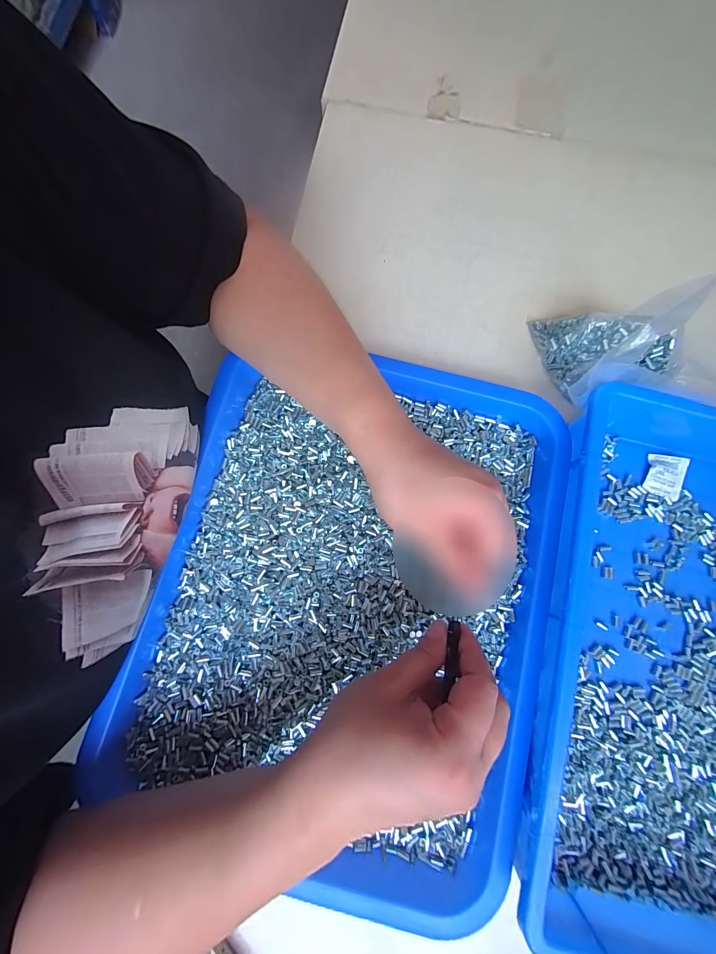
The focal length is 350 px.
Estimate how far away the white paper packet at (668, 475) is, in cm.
30.6
